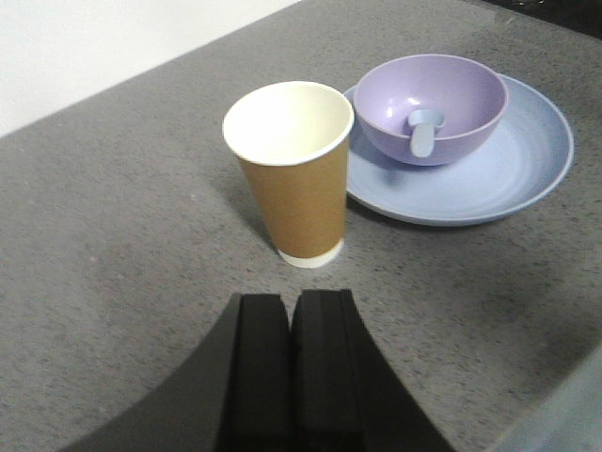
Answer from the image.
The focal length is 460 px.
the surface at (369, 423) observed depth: 0.072 m.
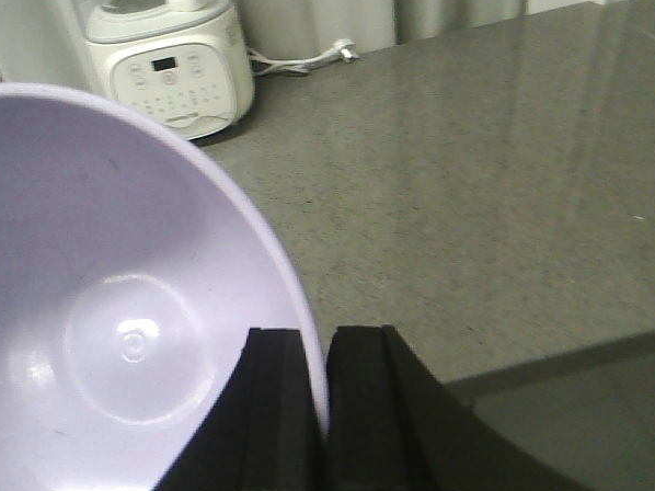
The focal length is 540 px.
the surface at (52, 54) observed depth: 0.831 m.
